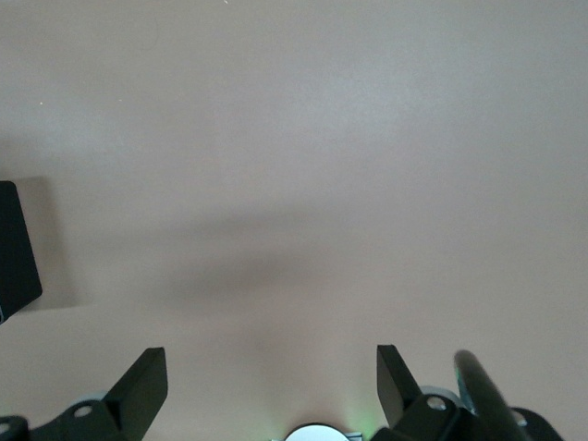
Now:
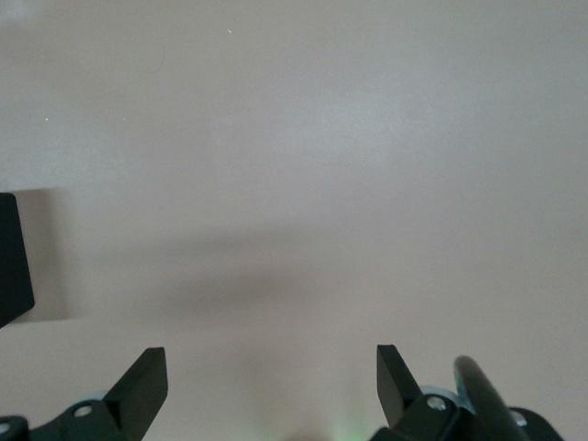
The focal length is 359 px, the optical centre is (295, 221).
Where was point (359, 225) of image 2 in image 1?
[367, 203]
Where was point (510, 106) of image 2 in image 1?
[528, 72]
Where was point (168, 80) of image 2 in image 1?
[164, 57]
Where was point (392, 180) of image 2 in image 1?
[401, 156]
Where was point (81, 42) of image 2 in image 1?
[71, 20]
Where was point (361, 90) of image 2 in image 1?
[366, 60]
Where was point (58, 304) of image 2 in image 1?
[65, 291]
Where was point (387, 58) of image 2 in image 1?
[394, 24]
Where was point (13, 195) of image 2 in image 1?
[13, 183]
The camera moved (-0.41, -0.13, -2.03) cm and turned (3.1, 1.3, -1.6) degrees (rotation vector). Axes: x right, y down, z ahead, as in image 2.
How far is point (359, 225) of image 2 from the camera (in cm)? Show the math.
Match in image 1: (367, 203)
Lens distortion: small
Corrected for the turn = (367, 203) rotated by (-3.1, -1.3, 1.6) degrees = (359, 224)
Shift in y = 224 - 225 = -1 px, too small to triangulate
Depth by eye ~ 64.0 cm
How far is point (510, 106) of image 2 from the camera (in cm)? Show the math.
Match in image 1: (528, 72)
Lens distortion: small
Corrected for the turn = (528, 72) rotated by (-3.1, -1.3, 1.6) degrees = (516, 102)
Shift in x = 516 - 510 = 6 px, too small to triangulate
Depth by eye ~ 60.3 cm
